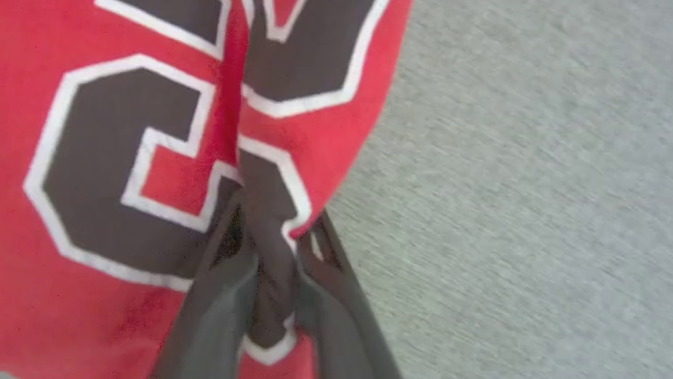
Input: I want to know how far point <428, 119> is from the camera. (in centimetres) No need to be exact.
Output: Depth: 13 centimetres.
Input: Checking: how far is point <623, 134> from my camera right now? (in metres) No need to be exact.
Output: I'd estimate 0.15 metres.
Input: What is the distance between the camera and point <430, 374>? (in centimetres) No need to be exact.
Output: 15 centimetres, roughly.
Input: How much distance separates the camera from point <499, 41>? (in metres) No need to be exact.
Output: Roughly 0.14 metres from the viewpoint.
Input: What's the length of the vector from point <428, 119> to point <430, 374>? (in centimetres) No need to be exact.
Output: That's roughly 8 centimetres.
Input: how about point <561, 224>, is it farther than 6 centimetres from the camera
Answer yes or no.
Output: Yes.
